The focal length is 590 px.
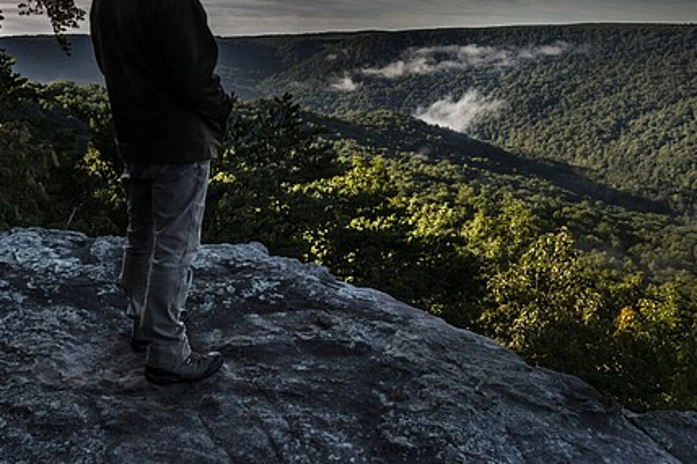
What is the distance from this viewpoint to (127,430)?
3244mm

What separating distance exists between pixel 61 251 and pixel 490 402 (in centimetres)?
428

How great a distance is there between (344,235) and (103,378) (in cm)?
1575

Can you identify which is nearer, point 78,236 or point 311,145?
point 78,236

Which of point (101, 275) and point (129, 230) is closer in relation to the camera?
point (129, 230)

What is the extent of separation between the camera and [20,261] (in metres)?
5.42

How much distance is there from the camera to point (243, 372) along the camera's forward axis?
4.02 meters

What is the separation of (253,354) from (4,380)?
1.58 metres

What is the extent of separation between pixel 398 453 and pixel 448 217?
2902 cm

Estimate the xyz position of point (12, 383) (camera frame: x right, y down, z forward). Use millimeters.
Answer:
(-2033, 902, 3567)

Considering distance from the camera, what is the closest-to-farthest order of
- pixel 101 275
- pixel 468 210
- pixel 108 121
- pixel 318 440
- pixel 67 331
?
pixel 318 440 < pixel 67 331 < pixel 101 275 < pixel 108 121 < pixel 468 210

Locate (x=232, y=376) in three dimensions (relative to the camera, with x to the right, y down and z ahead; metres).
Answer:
(-0.77, 0.92, 3.93)

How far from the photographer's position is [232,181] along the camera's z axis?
18.3m

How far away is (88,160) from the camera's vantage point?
58.3 feet

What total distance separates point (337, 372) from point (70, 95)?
14544 millimetres

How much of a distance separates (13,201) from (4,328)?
835cm

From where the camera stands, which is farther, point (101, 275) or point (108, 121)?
point (108, 121)

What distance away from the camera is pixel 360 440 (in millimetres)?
3464

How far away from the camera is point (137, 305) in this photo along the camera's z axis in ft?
13.6

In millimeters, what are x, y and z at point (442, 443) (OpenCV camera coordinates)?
(507, 1162, 3515)

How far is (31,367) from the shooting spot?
12.4ft

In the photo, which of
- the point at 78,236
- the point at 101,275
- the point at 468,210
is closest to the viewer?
the point at 101,275

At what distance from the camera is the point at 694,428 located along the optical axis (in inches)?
186
